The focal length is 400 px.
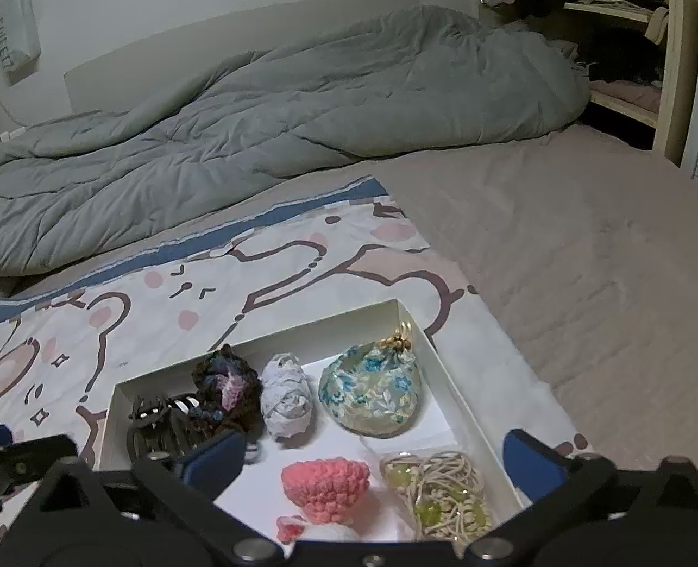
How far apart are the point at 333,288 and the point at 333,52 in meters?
0.789

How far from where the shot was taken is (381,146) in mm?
828

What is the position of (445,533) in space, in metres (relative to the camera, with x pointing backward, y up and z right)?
(-0.219, -0.159, 0.061)

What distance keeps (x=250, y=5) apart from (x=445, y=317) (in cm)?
115.3

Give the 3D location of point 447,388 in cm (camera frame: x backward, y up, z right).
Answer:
(-31.3, -8.4, 7.9)

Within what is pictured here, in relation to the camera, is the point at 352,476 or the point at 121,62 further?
the point at 121,62

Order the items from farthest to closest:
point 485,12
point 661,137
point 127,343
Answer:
point 485,12 → point 661,137 → point 127,343

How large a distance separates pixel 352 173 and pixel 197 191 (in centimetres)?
31.3

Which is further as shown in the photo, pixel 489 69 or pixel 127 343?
pixel 489 69

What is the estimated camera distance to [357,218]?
1.991ft

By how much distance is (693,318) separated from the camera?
37.3 cm

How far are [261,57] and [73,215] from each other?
25.53 inches

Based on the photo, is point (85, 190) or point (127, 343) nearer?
point (127, 343)

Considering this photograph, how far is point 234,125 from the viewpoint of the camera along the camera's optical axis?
2.631 ft

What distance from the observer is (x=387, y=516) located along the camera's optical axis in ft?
0.858

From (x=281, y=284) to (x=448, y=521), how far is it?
1.212ft

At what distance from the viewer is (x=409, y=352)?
0.364m

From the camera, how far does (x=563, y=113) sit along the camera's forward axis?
0.856 metres

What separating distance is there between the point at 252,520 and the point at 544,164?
801 mm

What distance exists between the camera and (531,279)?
483mm

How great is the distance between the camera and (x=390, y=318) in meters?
0.404

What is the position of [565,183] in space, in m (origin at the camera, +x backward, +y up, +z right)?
(-0.668, 0.199, 0.400)

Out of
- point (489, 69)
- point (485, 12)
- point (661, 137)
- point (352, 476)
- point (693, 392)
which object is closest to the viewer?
point (352, 476)
